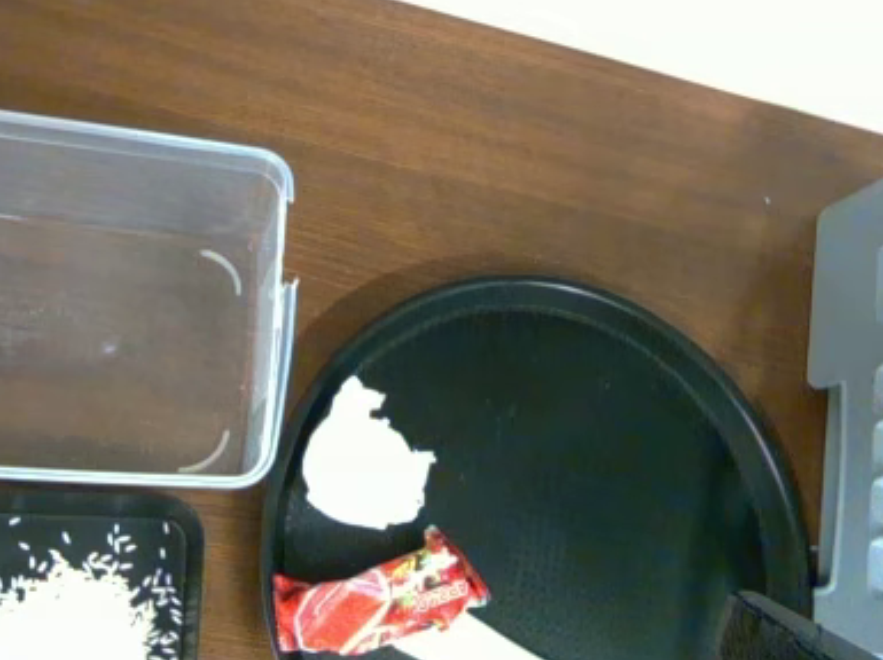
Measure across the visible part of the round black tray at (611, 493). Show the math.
Actual size ≈ 36.3 cm
Edge pixels: (299, 408), (808, 605)
Size in pixels = √((808 - 299)² + (605 - 408)²) = 546 px
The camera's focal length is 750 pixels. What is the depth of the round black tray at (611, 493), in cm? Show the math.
Depth = focal length · actual size / size in pixels = 750 · 36.3 / 546 = 49.9 cm
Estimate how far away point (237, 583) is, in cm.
43.7
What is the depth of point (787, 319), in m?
0.577
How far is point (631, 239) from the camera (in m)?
0.569
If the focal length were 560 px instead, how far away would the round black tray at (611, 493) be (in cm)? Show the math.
Depth = focal length · actual size / size in pixels = 560 · 36.3 / 546 = 37.2 cm
